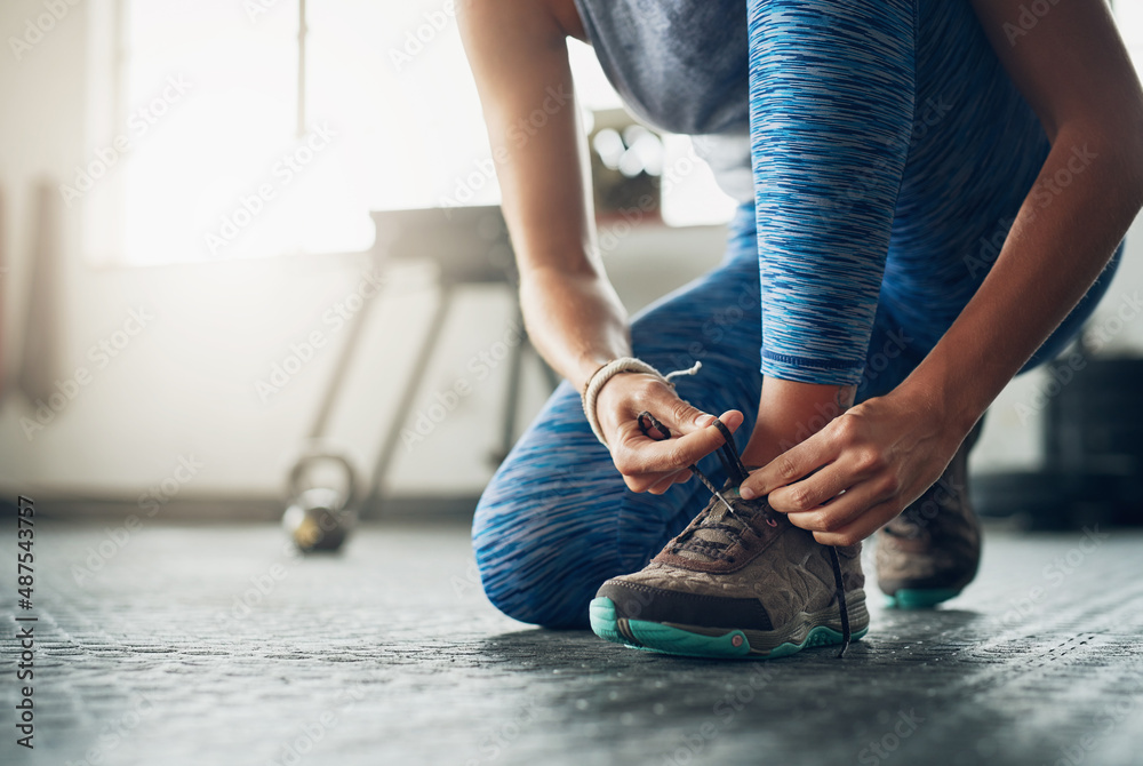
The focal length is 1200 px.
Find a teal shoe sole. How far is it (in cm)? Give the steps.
Position in the image: (698, 640)
Opposite edges: (591, 627), (868, 631)
Size in pixels = sqrt((868 - 591)**2 + (631 - 627)**2) = 277 px
Real size ~ 23.2 cm
Depth = focal length * real size / size in pixels = 1200 * 23.2 / 277 = 100.5 cm
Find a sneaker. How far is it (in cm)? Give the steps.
Position in the image: (736, 588)
Opposite edges: (592, 601), (862, 576)
Size in pixels = sqrt((862 - 592)**2 + (601 - 576)**2) = 271 px
Real size ~ 23.0 cm
Depth = focal length * real size / size in pixels = 1200 * 23.0 / 271 = 101.8 cm
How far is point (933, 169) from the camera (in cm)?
124.4
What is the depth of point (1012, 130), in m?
1.251
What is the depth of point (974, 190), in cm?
127.4
